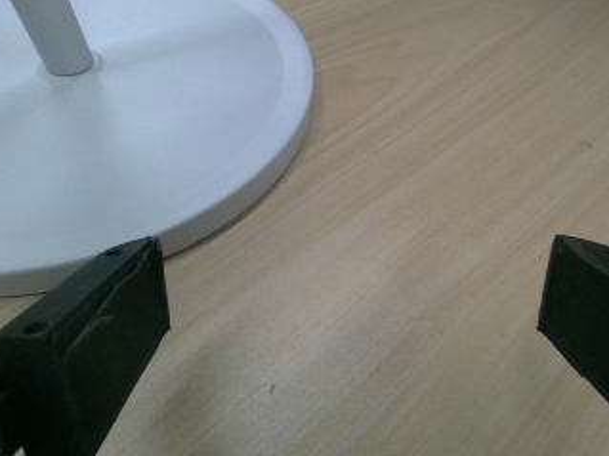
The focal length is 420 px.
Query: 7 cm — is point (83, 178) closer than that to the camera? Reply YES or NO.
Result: NO
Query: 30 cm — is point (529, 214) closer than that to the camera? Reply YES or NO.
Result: YES
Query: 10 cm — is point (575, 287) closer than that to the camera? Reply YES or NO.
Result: YES
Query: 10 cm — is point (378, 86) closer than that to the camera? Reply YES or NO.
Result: NO
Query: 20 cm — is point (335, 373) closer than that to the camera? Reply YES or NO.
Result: YES
